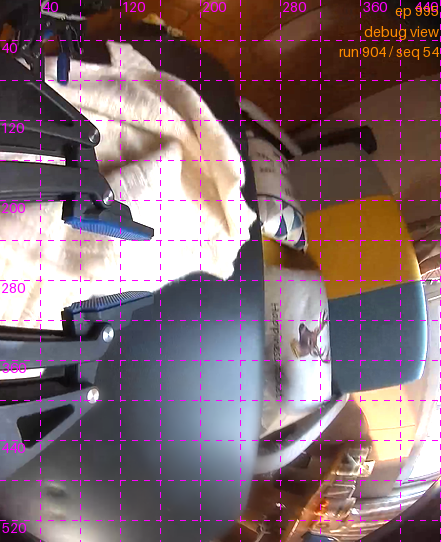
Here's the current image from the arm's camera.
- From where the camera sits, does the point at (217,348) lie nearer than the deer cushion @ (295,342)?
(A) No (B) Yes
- B
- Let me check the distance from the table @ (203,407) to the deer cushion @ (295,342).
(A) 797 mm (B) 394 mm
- B
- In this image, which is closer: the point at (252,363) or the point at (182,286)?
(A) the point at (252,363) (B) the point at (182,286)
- B
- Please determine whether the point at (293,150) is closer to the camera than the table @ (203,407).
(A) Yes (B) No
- B
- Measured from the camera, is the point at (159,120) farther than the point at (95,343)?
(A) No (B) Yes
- B
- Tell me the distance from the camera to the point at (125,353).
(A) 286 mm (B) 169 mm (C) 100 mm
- B
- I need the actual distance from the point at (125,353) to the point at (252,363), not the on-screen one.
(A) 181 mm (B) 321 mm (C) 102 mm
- A
